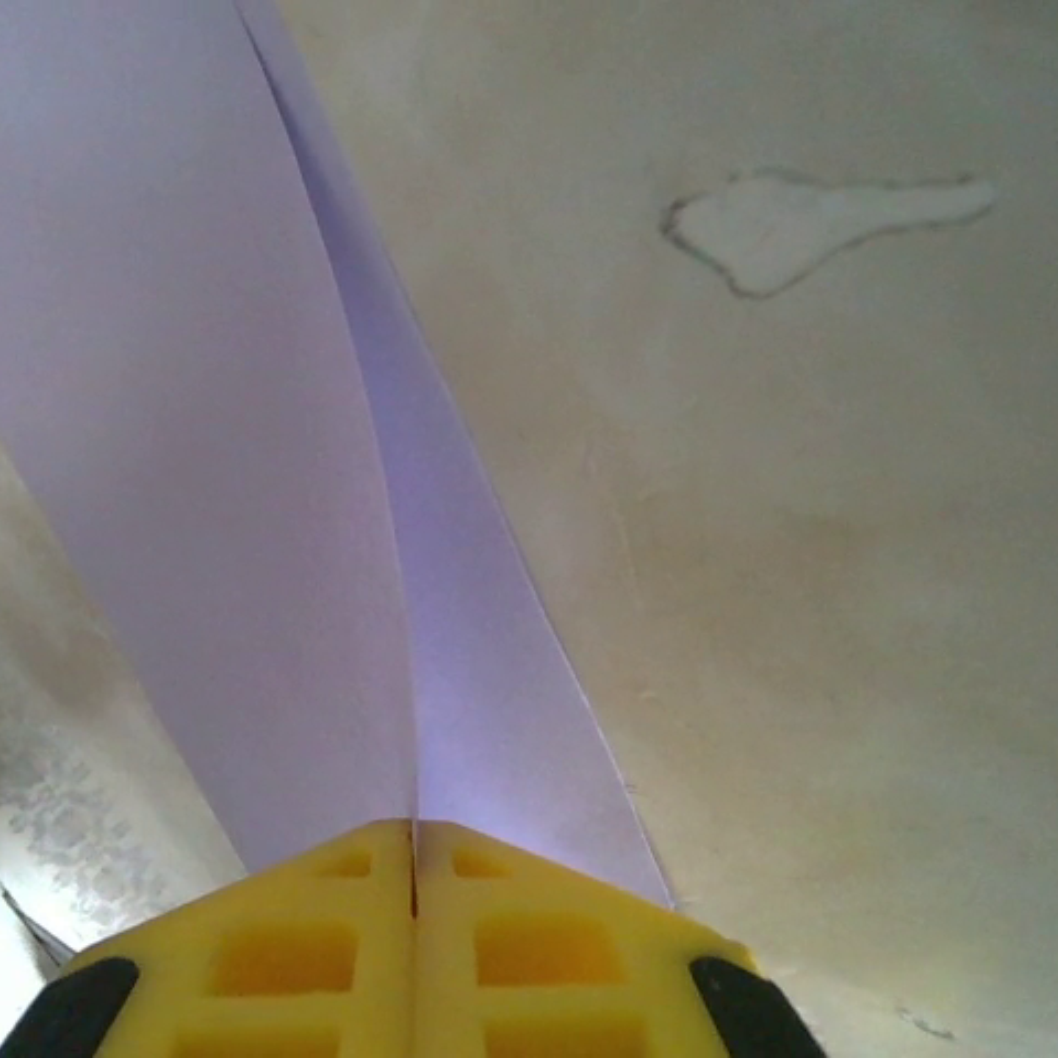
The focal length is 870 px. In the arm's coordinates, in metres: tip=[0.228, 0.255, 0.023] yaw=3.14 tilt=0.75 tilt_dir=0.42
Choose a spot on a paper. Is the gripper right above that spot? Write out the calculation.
Paper: at (117, 208)
Spot straight below the gripper: (486, 780)
Offset right in the image ≈ -0.050 m
Offset up in the image ≈ 0.055 m
Image right, in the arm's axes = (cos(yaw), sin(yaw)) = (cos(3.14), sin(3.14)) = (-1.000, 0.002)
Image up, in the arm's axes = (-sin(yaw), cos(yaw)) = (-0.002, -1.000)
Move = offset right × image right + offset up × image up = -0.050 × (-1.000, 0.002) + 0.055 × (-0.002, -1.000) = (0.050, -0.055) m
Target = tip + move = (0.228, 0.255) + (0.050, -0.055) = (0.278, 0.200) m
Length of the move = √(0.050² + (-0.055)²) = 0.074 m
Lined up (within 0.02 m)? 0.074 ≥ 0.02, so no
